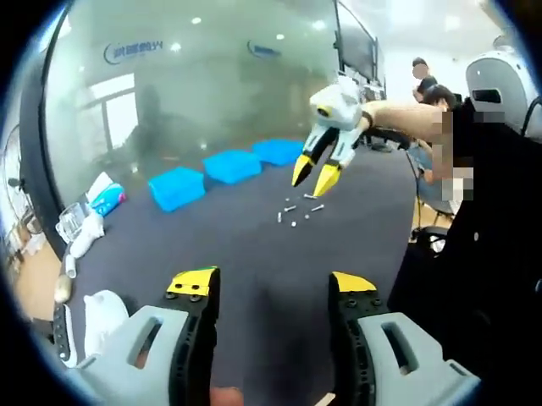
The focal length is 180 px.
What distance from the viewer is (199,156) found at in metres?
0.66

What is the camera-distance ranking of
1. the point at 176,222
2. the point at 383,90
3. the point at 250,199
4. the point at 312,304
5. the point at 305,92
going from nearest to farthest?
the point at 312,304 → the point at 176,222 → the point at 250,199 → the point at 305,92 → the point at 383,90

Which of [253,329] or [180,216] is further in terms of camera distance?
[180,216]

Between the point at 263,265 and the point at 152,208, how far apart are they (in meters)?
0.34

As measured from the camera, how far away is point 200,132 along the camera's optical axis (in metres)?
0.63

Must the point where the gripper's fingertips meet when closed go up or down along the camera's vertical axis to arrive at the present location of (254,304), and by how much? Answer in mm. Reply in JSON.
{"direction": "down", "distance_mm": 63}

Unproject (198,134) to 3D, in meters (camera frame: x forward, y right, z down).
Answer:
(0.630, -0.305, -0.245)

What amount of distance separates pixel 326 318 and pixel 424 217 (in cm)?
177.9

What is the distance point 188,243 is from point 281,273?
6.28 inches

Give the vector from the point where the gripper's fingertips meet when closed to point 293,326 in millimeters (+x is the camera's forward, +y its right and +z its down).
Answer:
(12, 19, 73)

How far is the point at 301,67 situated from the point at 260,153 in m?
0.72

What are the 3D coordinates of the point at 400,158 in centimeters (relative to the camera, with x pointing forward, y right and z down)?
(60.0, 51.4, -15.5)

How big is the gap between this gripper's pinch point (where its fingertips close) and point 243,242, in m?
0.14

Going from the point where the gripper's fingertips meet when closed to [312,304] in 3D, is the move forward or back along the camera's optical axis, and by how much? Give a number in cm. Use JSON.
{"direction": "forward", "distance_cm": 3.3}

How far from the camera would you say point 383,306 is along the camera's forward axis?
62 millimetres

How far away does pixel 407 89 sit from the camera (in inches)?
63.69

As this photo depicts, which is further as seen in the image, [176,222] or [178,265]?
[176,222]

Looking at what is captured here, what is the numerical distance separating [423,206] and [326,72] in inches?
63.19

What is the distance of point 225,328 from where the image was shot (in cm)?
13.5

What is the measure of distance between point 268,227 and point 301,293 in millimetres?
132

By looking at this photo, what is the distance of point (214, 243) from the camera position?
25.7 cm

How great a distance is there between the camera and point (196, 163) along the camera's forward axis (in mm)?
661

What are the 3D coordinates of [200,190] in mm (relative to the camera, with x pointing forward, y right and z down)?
(403, -182, -13)

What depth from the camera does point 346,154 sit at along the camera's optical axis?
0.882 feet

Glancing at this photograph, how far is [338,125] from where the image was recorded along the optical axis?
272mm

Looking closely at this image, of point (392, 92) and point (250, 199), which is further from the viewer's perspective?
point (392, 92)

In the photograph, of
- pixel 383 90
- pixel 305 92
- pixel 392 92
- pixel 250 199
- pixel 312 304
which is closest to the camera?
pixel 312 304
